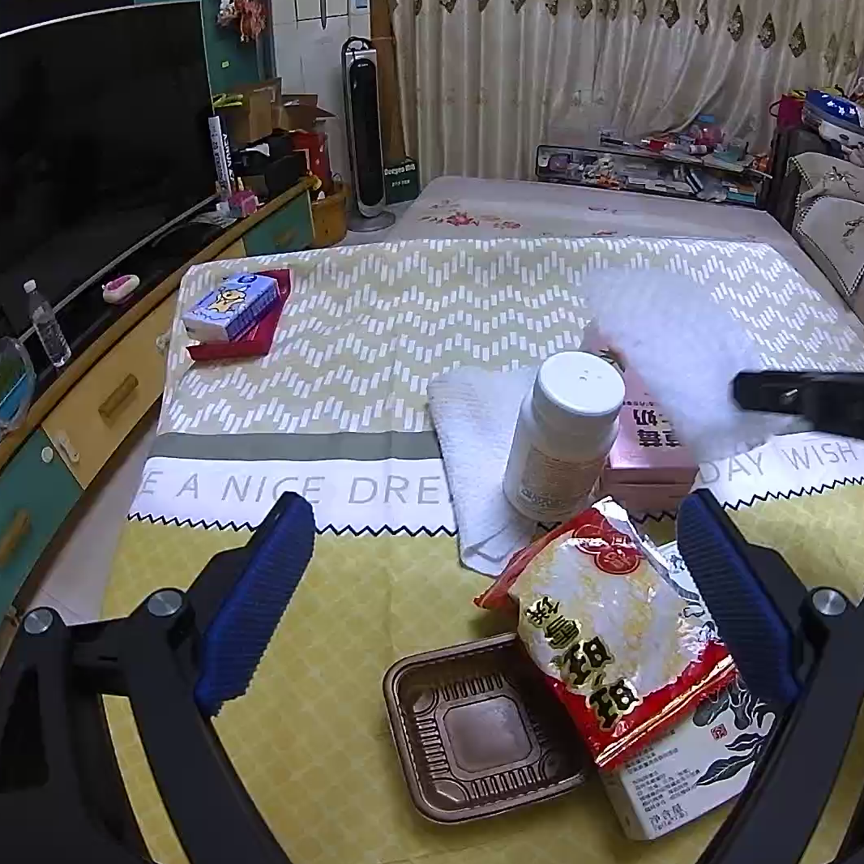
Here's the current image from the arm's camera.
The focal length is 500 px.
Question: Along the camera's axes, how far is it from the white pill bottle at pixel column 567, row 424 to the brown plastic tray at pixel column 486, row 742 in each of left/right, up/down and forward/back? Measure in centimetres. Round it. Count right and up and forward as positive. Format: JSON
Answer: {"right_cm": -3, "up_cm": -13, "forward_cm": -4}

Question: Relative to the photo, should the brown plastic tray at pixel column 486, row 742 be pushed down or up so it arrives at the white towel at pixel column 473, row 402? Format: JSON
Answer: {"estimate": "up"}

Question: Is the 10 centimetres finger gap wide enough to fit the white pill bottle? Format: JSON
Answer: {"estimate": true}

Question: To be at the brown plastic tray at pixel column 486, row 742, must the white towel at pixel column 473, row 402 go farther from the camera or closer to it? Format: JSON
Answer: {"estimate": "closer"}

